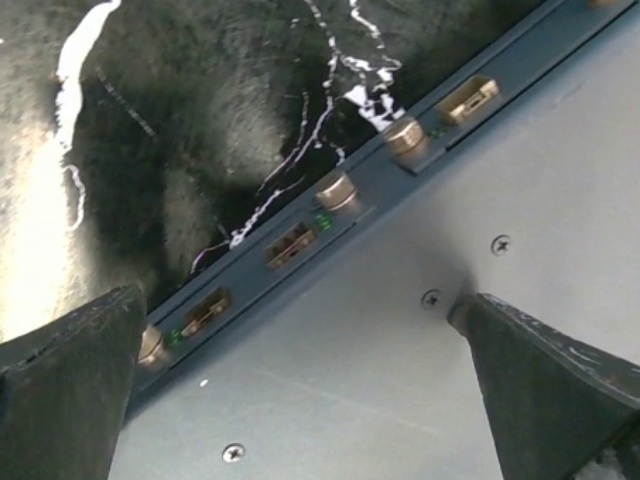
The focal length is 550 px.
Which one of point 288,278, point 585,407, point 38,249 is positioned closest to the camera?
point 585,407

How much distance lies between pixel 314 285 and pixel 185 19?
82 mm

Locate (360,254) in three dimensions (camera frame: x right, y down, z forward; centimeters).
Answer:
(1.0, 0.4, 13.8)

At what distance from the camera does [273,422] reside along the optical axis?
0.490 ft

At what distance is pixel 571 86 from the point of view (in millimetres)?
136

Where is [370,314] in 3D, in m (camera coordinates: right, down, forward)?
(0.013, 0.019, 0.145)

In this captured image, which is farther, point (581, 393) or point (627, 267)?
point (627, 267)

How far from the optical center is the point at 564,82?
0.445 feet

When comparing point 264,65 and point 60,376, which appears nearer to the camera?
point 60,376

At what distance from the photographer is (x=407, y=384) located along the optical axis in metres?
0.156

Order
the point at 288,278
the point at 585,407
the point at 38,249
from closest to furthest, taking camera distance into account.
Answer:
the point at 585,407
the point at 288,278
the point at 38,249

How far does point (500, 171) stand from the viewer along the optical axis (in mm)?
139

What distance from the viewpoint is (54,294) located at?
0.169 meters

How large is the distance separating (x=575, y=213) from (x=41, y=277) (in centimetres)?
15.6

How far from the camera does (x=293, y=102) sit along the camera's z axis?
0.543 ft

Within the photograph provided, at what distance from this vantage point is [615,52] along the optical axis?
0.136 m

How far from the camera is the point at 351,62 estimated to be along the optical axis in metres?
0.165

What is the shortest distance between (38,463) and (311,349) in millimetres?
70

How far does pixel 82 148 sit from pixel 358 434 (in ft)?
0.372

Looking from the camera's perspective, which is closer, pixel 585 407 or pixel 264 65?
pixel 585 407

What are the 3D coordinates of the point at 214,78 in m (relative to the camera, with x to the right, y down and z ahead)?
(-0.031, -0.047, 0.158)

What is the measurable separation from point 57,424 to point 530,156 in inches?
4.78

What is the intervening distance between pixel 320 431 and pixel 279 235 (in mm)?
57
